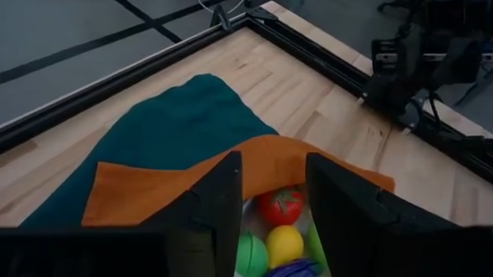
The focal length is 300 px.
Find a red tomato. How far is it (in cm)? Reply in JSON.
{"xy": [279, 202], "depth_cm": 35.7}
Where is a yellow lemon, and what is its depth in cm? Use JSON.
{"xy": [284, 239], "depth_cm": 33.4}
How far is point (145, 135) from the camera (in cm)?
41.5
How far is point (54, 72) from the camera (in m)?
1.54
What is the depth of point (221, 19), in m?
0.65
